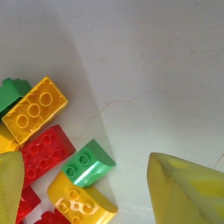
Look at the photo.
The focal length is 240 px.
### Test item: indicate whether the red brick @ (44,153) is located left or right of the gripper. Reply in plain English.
Horizontally, the red brick @ (44,153) is offset from the gripper to the left.

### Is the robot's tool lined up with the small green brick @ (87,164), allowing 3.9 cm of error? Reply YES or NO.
NO

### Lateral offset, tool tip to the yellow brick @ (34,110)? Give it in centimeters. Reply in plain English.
The lateral offset of the yellow brick @ (34,110) from the gripper fingertips is 4.7 cm left.

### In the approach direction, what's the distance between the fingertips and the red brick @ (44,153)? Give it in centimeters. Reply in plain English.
The approach-axis offset between the TCP and the red brick @ (44,153) is 9.5 cm.

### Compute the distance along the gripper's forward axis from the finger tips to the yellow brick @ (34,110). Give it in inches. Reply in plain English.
The fingertips would draw level with the yellow brick @ (34,110) after a forward move of 4.6 in.

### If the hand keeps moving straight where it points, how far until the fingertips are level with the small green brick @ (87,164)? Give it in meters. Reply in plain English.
In the gripper's forward direction, the gap from the tips to the small green brick @ (87,164) measures 0.074 m.

